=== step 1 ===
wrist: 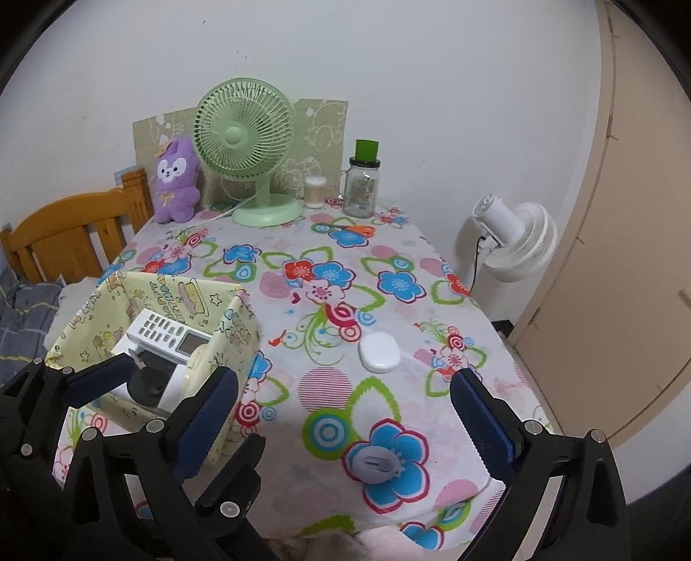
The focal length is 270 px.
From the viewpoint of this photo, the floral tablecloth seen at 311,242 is 508 millimetres away.
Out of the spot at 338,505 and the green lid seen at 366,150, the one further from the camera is the green lid seen at 366,150.
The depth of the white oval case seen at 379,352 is 297 millimetres.
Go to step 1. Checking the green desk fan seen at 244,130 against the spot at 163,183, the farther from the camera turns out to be the spot at 163,183.
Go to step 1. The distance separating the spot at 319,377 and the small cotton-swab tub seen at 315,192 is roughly 489 millimetres.
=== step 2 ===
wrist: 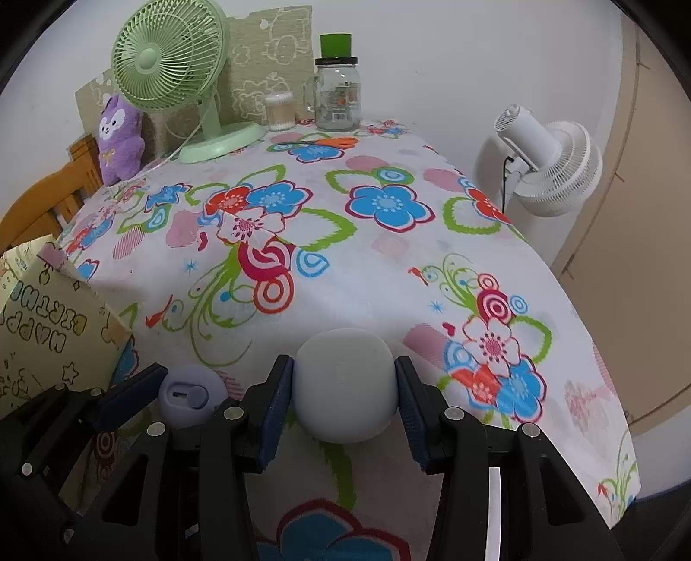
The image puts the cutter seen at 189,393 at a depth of 115 millimetres.
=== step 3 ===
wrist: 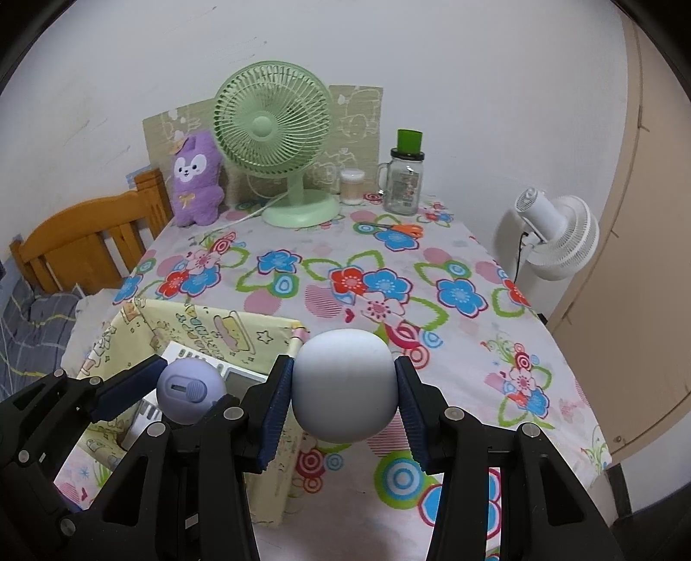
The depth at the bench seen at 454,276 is 397 millimetres.
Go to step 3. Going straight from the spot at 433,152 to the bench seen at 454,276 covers 399 millimetres.
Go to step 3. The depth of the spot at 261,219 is 538 millimetres.
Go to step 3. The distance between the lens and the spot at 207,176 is 484 millimetres.
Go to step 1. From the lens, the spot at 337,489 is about 190 millimetres away.
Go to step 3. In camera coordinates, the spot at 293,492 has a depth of 180 millimetres.
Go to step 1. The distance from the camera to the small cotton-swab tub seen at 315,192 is 626 millimetres.
